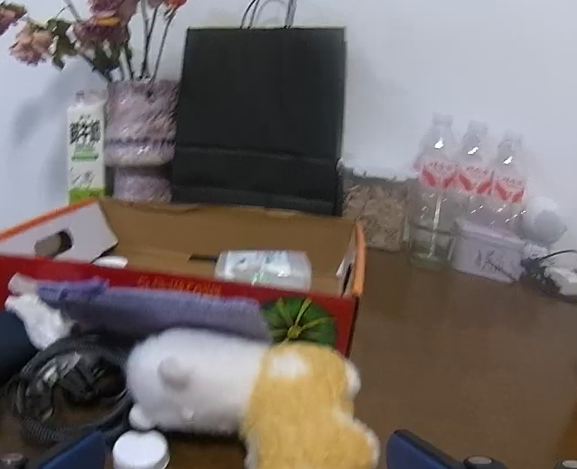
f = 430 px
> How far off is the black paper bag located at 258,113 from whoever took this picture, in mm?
Around 638 mm
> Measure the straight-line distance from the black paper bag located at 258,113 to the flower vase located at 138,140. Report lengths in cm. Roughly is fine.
Around 20 cm
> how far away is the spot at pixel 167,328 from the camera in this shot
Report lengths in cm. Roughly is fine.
Around 23 cm
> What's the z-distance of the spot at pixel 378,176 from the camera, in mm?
Around 621 mm
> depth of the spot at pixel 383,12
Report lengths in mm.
Around 666 mm
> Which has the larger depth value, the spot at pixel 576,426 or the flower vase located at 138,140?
The flower vase located at 138,140
